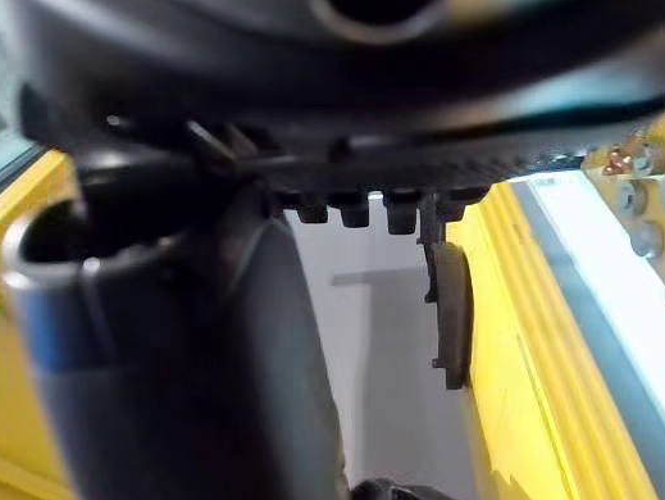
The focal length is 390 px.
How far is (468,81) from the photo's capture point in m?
0.051

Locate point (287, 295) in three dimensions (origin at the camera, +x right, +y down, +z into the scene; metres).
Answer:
(-0.008, 0.008, 0.068)

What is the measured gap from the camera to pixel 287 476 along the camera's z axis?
0.063m

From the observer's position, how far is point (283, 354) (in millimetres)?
65

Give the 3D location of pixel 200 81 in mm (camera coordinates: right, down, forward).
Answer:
(-17, -22, 51)

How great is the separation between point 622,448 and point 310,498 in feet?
0.795

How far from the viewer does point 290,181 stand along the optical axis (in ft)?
0.224

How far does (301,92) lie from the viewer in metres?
0.052

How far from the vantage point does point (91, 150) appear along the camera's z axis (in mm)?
59

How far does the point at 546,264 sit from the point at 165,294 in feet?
1.067

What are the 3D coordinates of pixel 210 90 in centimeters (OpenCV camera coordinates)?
(-1.6, -2.1, 5.2)

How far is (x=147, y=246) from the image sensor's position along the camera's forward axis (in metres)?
0.050

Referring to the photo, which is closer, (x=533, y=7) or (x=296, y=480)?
(x=533, y=7)

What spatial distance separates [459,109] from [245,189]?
0.110ft

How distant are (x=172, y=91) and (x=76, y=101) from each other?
1.4cm

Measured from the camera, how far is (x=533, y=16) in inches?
1.80

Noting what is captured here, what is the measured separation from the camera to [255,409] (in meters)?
0.058

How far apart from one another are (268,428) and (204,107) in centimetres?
4.8
